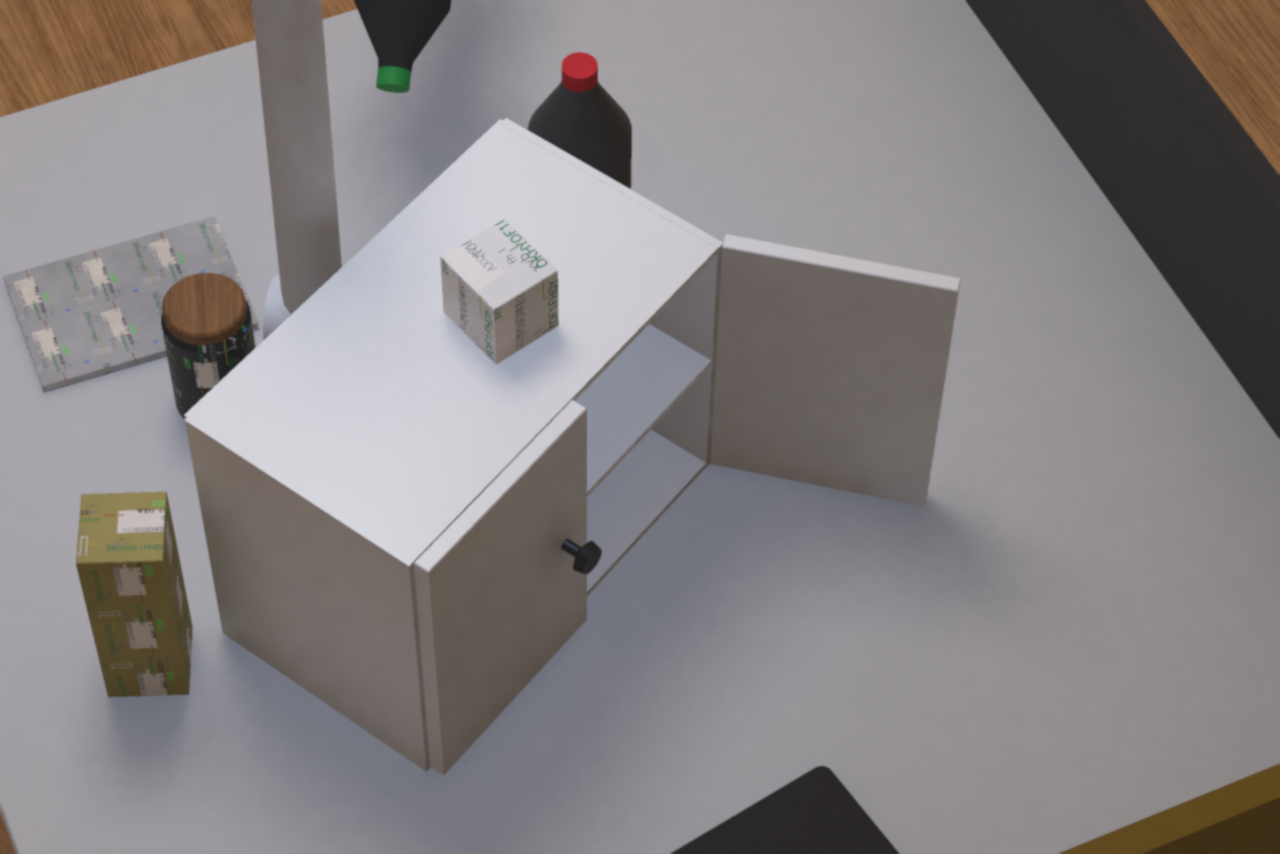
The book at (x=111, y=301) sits 2.69 m from the camera.
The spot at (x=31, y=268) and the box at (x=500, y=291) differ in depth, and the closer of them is the box at (x=500, y=291).
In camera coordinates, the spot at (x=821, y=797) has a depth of 2.39 m.
